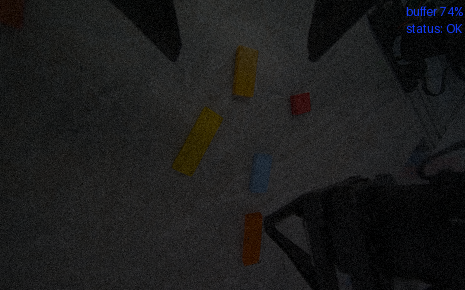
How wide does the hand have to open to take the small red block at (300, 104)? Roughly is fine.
34 mm
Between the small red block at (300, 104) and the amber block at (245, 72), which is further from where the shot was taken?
the small red block
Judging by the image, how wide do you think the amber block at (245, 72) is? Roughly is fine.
31 mm
